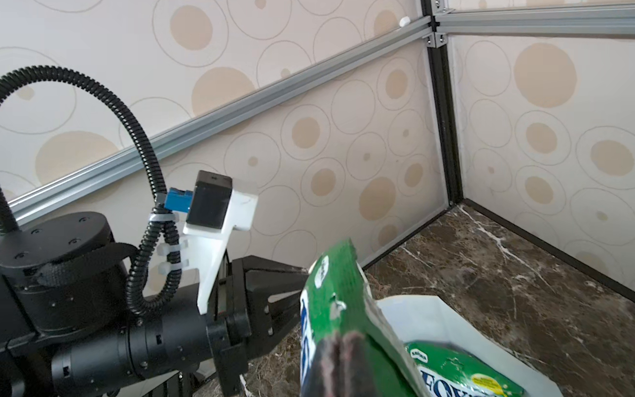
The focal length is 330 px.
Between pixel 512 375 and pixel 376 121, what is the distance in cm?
49.8

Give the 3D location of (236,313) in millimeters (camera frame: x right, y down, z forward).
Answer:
(-56, 75, 245)

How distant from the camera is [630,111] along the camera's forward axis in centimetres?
42.1

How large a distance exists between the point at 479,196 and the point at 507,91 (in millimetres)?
289

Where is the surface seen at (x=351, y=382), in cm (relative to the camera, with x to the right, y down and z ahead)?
(0.8, 3.8, 7.7)

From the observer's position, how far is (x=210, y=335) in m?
0.238

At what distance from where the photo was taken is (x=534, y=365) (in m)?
0.502

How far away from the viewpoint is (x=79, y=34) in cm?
44.1

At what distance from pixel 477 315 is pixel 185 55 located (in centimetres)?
64.0

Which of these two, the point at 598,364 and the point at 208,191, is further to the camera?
the point at 598,364

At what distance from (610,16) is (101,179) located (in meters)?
0.712

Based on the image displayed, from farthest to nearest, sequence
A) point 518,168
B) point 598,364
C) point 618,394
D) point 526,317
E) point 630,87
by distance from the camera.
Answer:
1. point 518,168
2. point 526,317
3. point 598,364
4. point 618,394
5. point 630,87

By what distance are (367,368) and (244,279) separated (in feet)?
0.686

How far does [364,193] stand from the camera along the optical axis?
29.50 inches

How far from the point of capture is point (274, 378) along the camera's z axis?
64.0 cm

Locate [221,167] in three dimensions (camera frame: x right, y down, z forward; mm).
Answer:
(-167, -54, 590)

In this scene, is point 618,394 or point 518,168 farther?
point 518,168

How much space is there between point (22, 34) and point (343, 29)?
17.99 inches

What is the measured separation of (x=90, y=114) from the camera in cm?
48.2

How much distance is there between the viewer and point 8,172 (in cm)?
47.4

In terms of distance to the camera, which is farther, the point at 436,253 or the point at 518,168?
the point at 436,253

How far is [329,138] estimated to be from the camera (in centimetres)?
65.6

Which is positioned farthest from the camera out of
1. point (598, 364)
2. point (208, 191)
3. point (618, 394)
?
point (598, 364)
